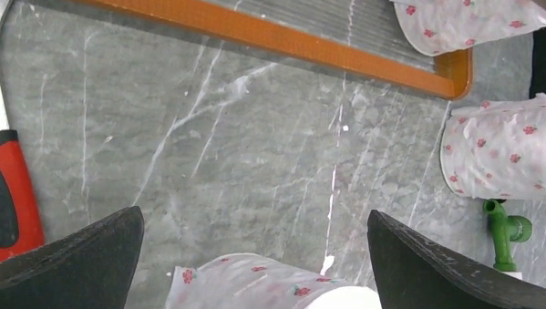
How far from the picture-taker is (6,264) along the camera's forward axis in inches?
3.46

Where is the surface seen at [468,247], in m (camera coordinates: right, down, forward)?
(0.261, 0.124, 0.519)

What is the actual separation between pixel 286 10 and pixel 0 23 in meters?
0.204

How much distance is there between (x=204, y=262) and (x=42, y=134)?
136mm

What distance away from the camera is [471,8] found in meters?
0.348

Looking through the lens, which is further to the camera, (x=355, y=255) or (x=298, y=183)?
(x=355, y=255)

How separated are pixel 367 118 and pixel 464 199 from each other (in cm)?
21.4

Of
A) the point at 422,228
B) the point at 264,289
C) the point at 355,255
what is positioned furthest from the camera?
the point at 422,228

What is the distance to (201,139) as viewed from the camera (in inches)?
11.21

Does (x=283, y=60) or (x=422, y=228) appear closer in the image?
(x=283, y=60)

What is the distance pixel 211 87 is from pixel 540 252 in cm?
67.0

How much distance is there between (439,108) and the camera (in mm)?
482

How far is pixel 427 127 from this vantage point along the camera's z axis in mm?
463

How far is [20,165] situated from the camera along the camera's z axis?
206 millimetres

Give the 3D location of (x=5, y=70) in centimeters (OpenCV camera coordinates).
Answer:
(-14.6, -4.6, 21.4)

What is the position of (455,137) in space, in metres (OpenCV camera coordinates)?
(0.216, -0.020, 0.467)

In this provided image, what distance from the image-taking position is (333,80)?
0.370 m

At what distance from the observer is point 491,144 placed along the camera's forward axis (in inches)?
16.98

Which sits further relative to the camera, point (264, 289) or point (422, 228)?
point (422, 228)

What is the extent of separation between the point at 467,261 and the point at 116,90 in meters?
0.223

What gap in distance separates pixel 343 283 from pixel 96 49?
7.97 inches

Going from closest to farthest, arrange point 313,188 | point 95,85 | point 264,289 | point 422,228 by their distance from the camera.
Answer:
point 264,289 < point 95,85 < point 313,188 < point 422,228

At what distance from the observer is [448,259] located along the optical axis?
0.310ft
